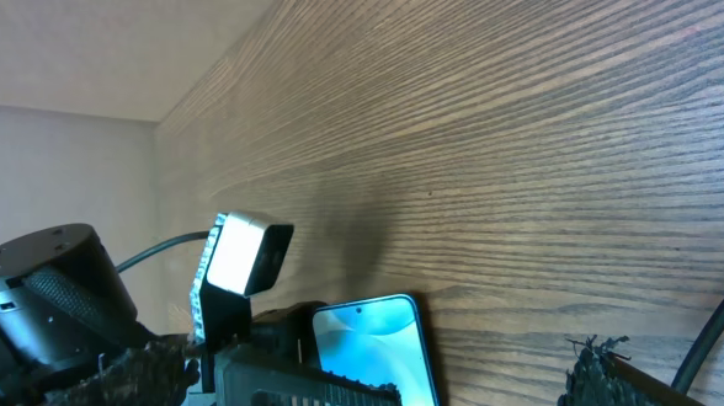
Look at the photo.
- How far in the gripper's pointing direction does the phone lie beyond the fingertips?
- around 13.7 cm
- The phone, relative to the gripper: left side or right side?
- left
